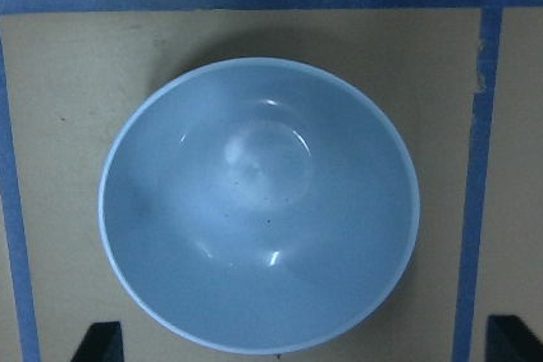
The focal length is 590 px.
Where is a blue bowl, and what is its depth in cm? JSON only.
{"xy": [258, 202], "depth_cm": 30.6}
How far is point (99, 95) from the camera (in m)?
0.29
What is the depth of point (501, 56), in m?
0.28
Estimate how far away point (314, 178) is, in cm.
29.9
